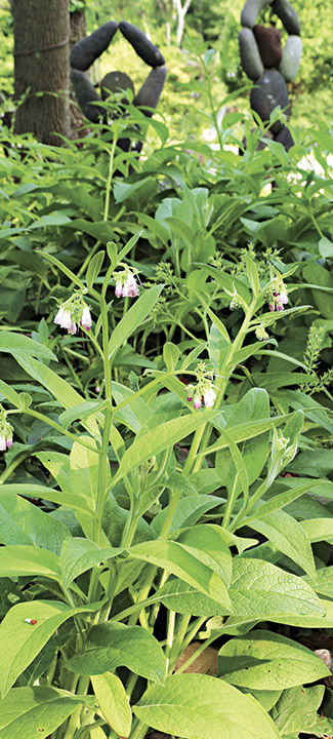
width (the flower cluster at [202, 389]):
0.04 m
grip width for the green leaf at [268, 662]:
0.09 m
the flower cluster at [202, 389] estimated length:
0.07 m
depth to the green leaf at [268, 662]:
1.51 m
